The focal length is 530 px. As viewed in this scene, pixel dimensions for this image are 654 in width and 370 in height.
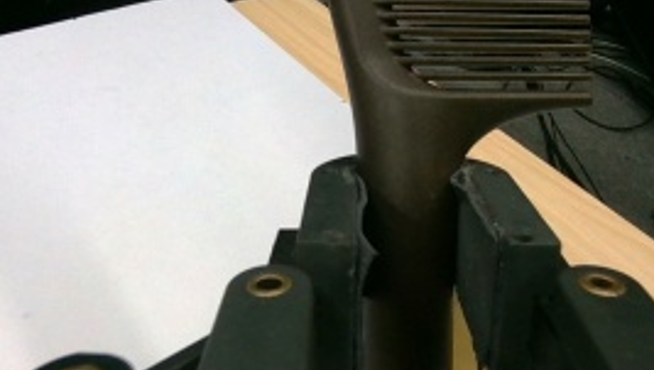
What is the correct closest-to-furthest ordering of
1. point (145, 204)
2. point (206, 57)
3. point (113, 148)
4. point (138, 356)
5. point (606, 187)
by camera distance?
1. point (138, 356)
2. point (145, 204)
3. point (113, 148)
4. point (206, 57)
5. point (606, 187)

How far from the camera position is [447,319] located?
0.098 m

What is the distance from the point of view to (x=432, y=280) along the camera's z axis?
96mm

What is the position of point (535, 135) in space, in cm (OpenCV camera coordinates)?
(55.4, -13.0, 137.7)

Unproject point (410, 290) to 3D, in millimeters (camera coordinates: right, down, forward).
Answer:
(15, 19, 96)

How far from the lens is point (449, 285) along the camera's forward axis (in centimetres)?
9.7

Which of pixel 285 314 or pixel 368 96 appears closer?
pixel 285 314

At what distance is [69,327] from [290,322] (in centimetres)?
22.8

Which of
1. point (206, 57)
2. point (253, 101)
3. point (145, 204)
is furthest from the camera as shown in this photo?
point (206, 57)

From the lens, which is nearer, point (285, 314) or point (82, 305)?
point (285, 314)

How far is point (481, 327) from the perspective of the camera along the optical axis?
0.261 ft

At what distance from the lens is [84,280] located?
10.72 inches

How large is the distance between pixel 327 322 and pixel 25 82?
375mm

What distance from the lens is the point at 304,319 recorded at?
0.211 feet

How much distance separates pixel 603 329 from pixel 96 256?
269 mm

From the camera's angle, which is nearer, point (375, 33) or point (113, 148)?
point (375, 33)

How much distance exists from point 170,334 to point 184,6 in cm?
31.0

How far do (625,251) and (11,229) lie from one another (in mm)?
357

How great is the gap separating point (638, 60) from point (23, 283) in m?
1.699

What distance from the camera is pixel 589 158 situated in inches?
52.82

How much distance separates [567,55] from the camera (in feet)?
0.298

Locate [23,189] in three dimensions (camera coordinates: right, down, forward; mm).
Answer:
(-170, 3, 311)

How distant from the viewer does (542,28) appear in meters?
0.091
